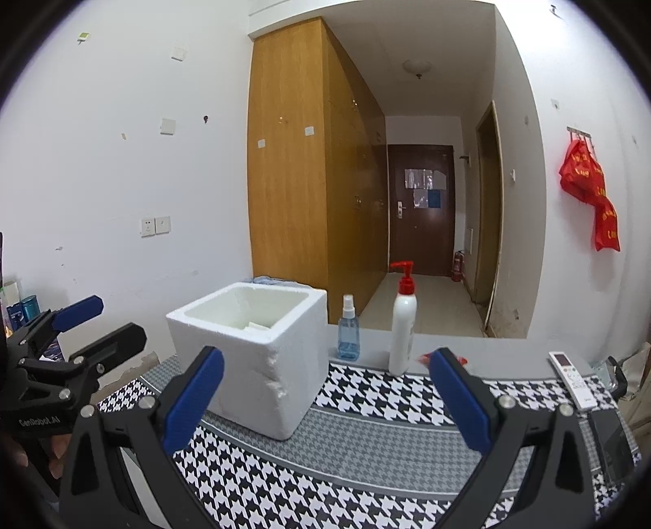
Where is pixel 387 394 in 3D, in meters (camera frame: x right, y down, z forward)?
(0.096, 0.182, 0.350)

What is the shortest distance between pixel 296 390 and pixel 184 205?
118.6 centimetres

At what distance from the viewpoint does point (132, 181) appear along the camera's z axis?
795 millimetres

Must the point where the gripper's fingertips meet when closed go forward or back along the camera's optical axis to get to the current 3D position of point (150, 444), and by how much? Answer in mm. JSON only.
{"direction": "back", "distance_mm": 86}

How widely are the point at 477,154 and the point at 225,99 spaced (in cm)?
250.7

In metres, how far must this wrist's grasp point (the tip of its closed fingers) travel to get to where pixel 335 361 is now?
0.339

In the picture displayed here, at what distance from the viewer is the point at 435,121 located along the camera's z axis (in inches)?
114.16

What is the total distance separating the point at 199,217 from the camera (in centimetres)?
121.0

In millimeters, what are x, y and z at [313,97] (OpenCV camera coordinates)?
(-74, -1080, 1223)

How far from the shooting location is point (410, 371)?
0.400 meters

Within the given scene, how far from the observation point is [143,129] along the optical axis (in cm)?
76.5

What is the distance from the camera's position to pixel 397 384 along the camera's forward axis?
1.215ft

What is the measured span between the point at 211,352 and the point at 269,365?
0.486 feet

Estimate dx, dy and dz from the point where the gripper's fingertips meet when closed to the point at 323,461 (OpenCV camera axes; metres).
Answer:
(-0.004, 0.181, 0.105)

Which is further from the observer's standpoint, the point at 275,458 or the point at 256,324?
the point at 256,324

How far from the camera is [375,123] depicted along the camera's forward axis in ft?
8.430

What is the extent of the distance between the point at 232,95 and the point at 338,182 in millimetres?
944

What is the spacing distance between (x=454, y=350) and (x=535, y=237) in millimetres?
1093

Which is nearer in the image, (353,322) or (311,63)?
(353,322)

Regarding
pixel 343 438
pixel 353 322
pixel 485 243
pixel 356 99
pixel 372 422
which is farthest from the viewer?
pixel 485 243

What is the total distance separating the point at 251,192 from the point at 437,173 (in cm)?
278.6

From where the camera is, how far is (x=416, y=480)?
0.633 ft

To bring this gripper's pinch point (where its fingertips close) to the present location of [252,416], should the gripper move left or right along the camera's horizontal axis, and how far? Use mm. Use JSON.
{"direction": "left", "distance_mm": 93}

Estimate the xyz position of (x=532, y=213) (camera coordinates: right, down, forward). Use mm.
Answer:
(1160, -354, 1009)

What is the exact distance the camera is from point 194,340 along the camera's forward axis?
26.1 cm

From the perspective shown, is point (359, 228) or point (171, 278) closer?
point (171, 278)

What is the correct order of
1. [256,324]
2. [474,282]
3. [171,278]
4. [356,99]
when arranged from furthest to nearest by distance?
[474,282], [356,99], [171,278], [256,324]
